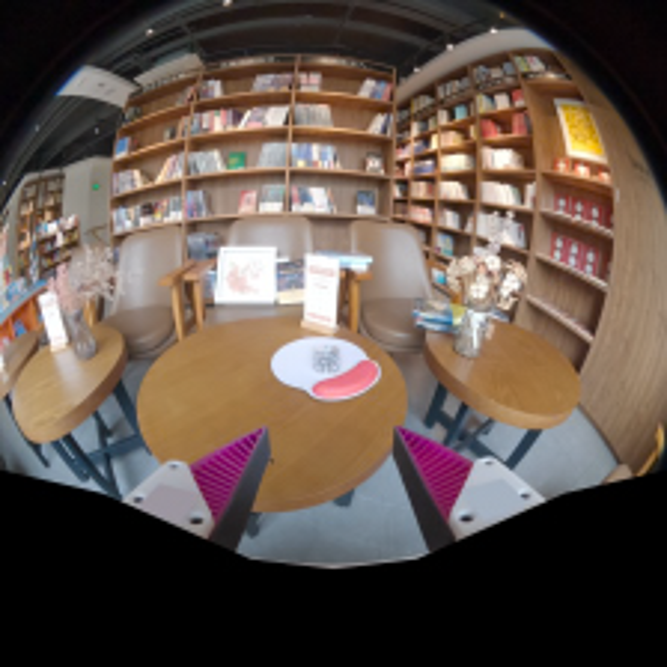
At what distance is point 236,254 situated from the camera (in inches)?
46.43

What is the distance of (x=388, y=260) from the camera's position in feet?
4.538

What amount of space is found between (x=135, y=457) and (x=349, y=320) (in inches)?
44.22

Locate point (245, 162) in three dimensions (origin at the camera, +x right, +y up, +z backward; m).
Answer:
(-0.779, 1.506, -1.847)

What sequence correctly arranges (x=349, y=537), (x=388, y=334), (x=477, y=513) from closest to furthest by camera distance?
1. (x=477, y=513)
2. (x=349, y=537)
3. (x=388, y=334)

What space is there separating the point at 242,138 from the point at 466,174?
2.366 meters

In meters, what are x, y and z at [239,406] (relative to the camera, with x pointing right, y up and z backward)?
(-0.181, -0.142, -0.465)

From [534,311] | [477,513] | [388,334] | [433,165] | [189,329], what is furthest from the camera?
[433,165]

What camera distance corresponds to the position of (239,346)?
660mm

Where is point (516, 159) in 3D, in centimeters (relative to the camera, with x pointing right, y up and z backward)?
(166.7, 157.8, -147.4)

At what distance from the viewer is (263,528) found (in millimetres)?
641

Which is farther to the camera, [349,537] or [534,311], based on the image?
[534,311]

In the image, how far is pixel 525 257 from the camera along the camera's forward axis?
187.6 centimetres

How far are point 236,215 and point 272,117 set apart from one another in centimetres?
91.8

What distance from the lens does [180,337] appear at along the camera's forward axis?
1.027m

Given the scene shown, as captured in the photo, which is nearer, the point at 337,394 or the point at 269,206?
the point at 337,394

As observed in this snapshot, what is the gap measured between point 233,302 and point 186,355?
0.617 m

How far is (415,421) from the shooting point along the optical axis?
1178 millimetres

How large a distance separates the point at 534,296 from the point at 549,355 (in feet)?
4.599

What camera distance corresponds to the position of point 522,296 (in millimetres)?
1725

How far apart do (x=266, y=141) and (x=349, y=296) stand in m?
1.851

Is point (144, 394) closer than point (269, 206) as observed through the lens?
Yes

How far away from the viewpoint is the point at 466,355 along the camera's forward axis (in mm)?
679
